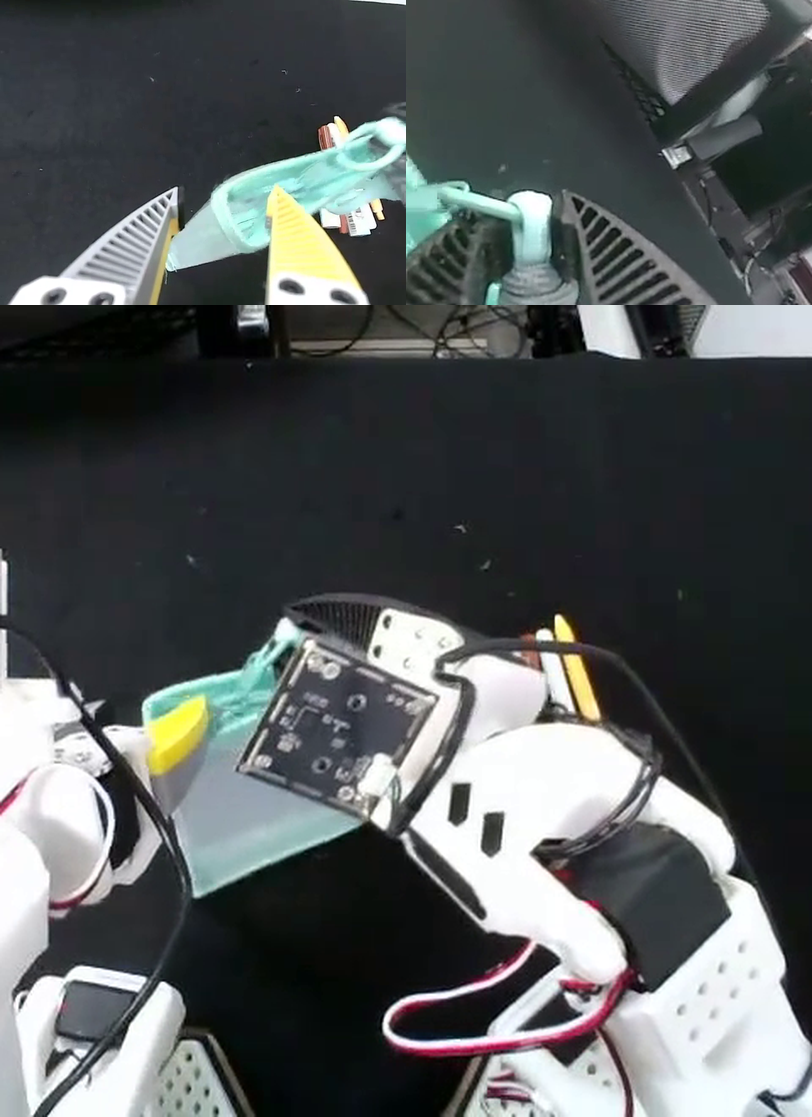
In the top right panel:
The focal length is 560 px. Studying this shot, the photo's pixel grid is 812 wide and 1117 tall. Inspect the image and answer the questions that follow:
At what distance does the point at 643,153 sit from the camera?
0.535 metres

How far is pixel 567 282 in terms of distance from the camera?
0.420 ft

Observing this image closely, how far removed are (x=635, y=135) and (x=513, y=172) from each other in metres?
0.149

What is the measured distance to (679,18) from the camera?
69.4cm

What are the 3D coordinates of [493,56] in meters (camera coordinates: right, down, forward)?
(-0.100, -0.083, 0.483)

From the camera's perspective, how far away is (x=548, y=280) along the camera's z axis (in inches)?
5.05

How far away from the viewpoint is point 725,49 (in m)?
0.644

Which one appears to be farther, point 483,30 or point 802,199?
point 802,199

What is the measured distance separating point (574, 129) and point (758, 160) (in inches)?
45.87

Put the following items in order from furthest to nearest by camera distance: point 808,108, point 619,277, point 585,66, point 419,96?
1. point 808,108
2. point 585,66
3. point 419,96
4. point 619,277

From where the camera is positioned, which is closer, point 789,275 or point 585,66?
point 585,66

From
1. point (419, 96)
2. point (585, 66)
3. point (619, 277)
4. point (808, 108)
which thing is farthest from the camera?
point (808, 108)

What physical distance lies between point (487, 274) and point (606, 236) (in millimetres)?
27

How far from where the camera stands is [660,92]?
2.459 ft

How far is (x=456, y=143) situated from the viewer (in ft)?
1.364

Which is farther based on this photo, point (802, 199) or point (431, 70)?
point (802, 199)

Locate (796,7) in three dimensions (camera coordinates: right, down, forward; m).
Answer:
(0.168, -0.130, 0.514)

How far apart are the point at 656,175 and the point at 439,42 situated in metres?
0.229

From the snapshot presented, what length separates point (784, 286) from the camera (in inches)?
62.28

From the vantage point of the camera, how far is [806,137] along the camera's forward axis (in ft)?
4.921

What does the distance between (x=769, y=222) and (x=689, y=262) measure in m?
1.202

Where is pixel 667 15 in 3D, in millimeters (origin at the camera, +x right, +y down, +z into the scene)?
(73, -171, 703)

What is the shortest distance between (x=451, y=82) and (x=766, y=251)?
1.332 m
